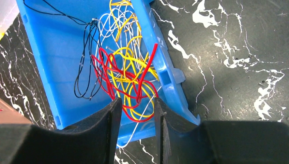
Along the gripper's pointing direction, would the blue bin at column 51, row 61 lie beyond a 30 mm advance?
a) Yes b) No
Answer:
a
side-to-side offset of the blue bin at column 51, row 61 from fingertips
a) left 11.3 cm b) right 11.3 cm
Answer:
a
